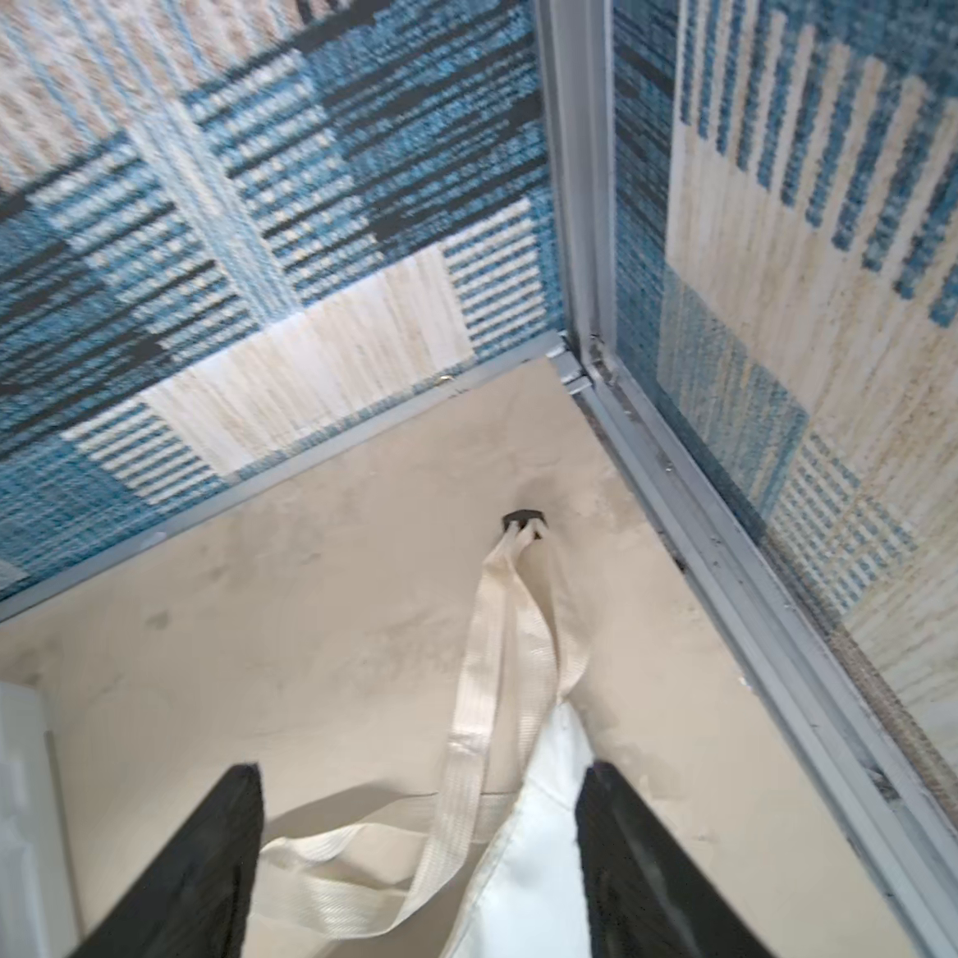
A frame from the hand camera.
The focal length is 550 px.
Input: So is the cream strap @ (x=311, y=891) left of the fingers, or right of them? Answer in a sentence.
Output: That's left.
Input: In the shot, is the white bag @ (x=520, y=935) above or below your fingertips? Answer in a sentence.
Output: The white bag @ (x=520, y=935) appears below the fingertips in the shot.
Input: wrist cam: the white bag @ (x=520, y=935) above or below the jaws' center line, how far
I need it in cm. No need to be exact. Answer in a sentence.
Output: Go 22 centimeters down.
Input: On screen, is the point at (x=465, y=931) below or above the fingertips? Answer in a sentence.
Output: In the picture, the point at (x=465, y=931) is below the fingertips.
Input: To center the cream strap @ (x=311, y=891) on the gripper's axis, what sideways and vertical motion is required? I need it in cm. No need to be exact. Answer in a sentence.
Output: Go 7 centimeters left and 26 centimeters down.
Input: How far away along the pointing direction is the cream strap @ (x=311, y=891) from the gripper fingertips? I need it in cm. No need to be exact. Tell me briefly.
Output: Estimated 13 centimeters.
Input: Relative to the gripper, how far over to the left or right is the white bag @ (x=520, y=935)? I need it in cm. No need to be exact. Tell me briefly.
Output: About 5 centimeters right.
